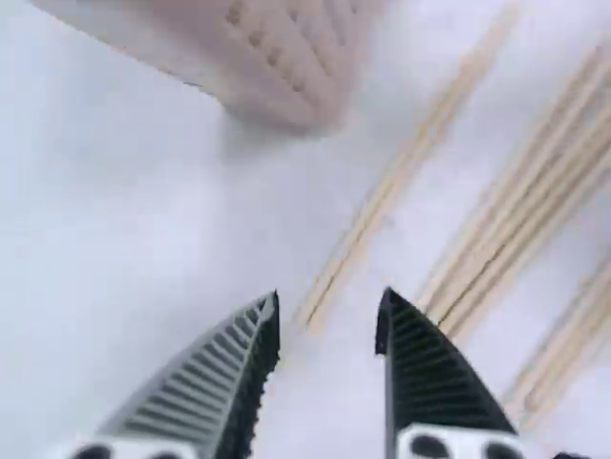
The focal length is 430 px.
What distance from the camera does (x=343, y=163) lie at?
0.715 ft

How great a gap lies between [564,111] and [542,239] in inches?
2.29

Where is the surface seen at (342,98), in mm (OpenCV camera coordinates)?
(23, -61, 212)

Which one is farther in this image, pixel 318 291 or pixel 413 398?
pixel 318 291

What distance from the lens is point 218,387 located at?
0.095 m

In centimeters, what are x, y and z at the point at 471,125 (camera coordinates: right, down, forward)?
(8.2, -4.6, 20.4)

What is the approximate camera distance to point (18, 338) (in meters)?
0.277

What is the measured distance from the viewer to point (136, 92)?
9.60 inches

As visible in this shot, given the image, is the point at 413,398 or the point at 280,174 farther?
the point at 280,174

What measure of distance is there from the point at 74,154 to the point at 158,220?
0.066 meters

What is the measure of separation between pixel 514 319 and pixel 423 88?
117 millimetres

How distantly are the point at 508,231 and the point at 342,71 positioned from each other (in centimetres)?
10.6

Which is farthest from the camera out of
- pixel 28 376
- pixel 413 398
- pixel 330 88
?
pixel 28 376

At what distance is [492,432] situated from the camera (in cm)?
8.1

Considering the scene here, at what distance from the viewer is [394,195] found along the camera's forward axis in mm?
213

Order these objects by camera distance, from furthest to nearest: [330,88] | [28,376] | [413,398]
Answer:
[28,376], [330,88], [413,398]

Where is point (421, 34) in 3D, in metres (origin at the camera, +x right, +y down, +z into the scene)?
(0.060, -0.090, 0.207)

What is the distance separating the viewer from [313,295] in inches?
8.91

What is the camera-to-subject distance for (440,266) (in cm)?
21.0

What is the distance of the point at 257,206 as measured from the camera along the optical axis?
0.754ft

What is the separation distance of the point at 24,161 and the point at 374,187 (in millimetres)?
211

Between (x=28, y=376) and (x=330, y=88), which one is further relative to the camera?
(x=28, y=376)

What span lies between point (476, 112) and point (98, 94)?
0.669 ft
